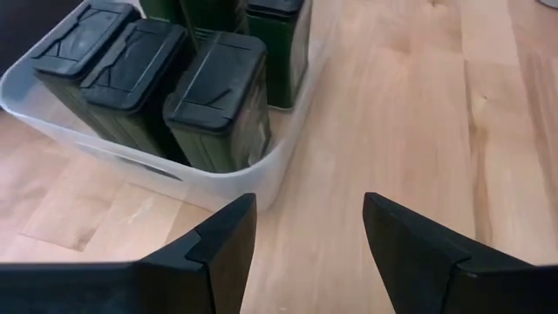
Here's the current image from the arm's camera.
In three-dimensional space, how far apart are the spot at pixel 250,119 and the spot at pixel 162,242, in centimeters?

Around 9.9 cm, point to point.

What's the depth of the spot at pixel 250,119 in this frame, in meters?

Depth: 0.138 m.

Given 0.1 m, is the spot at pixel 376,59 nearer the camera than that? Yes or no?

No.

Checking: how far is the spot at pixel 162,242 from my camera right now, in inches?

Looks like 6.9 in.

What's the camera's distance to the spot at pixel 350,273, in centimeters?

Approximately 16.4 cm.

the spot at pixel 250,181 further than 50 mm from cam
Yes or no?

Yes.

